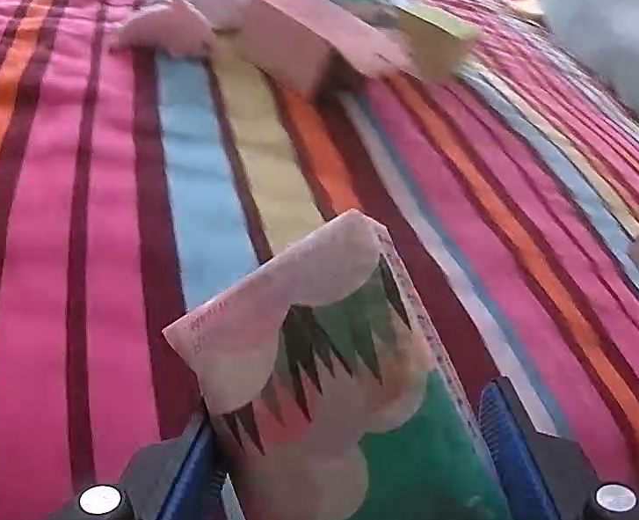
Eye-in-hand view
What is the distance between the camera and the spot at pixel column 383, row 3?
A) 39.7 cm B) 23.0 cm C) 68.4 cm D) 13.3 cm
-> A
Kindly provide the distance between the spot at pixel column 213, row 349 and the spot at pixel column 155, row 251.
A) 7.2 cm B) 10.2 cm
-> B
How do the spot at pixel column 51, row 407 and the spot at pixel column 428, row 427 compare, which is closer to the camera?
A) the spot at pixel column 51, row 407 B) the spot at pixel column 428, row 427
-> B
